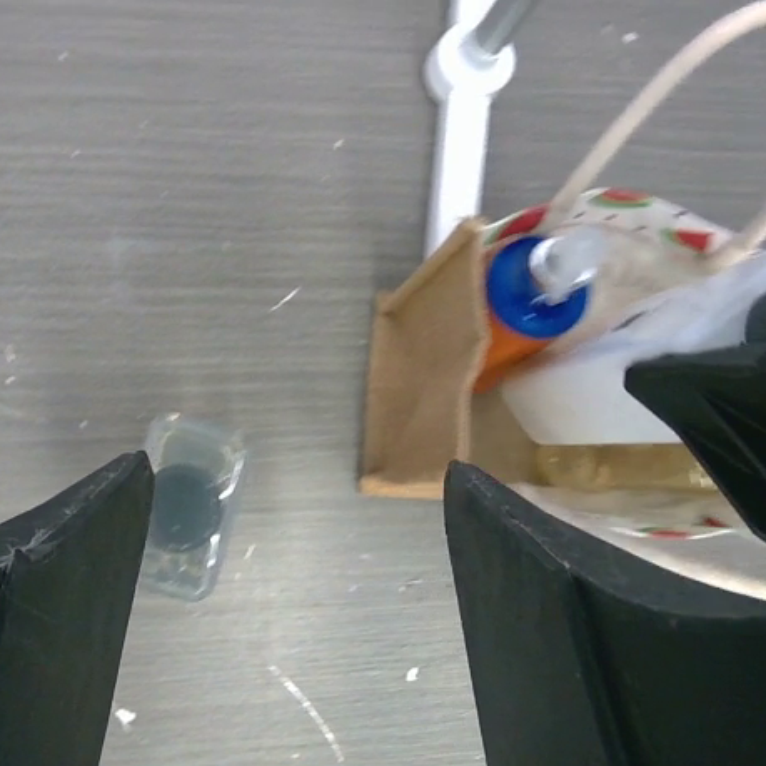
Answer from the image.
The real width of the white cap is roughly 0.027 m.
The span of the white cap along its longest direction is 0.039 m.
